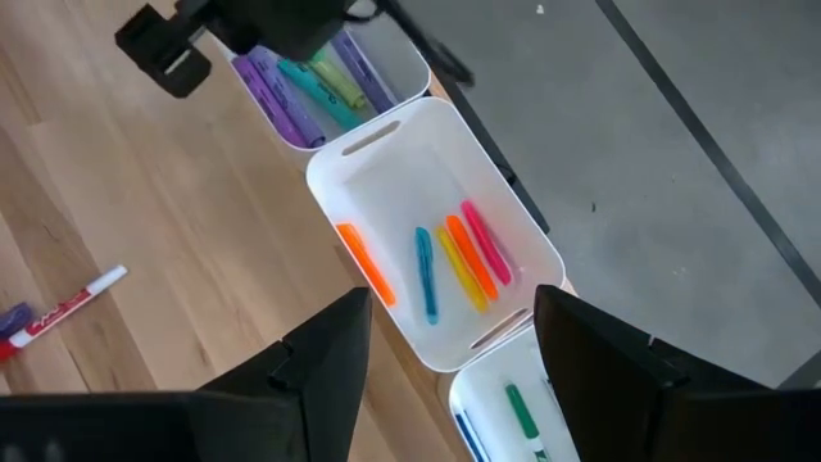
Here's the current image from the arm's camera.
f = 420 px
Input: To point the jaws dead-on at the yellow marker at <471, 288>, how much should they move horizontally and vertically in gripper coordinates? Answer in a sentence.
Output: You'd move 40 millimeters right and 128 millimeters down.
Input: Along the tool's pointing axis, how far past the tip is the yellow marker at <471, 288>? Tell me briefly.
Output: Looks like 247 millimeters.
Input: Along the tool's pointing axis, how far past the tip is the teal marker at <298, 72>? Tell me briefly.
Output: Looks like 326 millimeters.
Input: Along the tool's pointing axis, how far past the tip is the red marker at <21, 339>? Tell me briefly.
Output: Looks like 174 millimeters.
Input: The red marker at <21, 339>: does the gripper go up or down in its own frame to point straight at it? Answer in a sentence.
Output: Go down.
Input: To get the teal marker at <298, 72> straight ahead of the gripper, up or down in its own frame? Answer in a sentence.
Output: Shift up.
